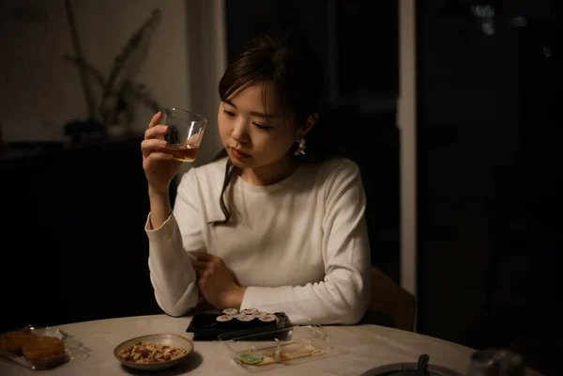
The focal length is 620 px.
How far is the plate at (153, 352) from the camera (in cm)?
122.3
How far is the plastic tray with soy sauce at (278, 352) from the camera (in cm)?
123.2
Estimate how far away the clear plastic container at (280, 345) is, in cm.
126.6
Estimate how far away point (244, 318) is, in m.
1.369
